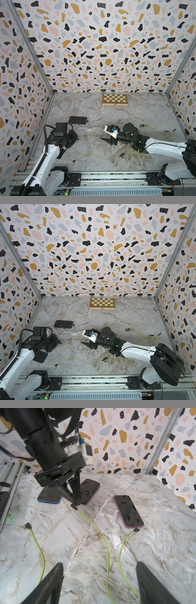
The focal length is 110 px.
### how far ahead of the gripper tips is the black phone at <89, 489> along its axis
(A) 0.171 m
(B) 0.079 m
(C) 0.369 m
C

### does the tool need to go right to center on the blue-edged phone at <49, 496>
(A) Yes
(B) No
B

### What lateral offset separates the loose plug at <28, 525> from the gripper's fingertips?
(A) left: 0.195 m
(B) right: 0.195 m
A

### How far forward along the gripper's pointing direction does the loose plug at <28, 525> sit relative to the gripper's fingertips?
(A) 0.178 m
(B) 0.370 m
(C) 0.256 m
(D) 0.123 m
A

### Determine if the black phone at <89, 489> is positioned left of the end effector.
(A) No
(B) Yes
B

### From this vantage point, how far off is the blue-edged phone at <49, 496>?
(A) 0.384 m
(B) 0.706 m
A

